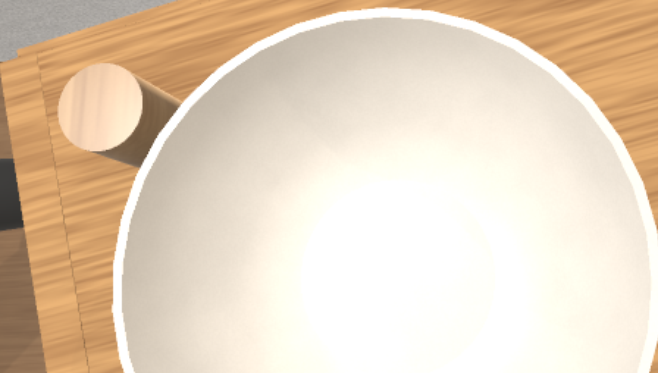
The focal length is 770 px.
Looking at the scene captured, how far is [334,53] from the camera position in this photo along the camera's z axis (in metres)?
0.25

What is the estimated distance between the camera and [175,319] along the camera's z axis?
0.838ft

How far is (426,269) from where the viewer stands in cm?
26.4

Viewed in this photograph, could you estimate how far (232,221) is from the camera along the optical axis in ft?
0.89

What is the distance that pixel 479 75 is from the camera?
24.1cm
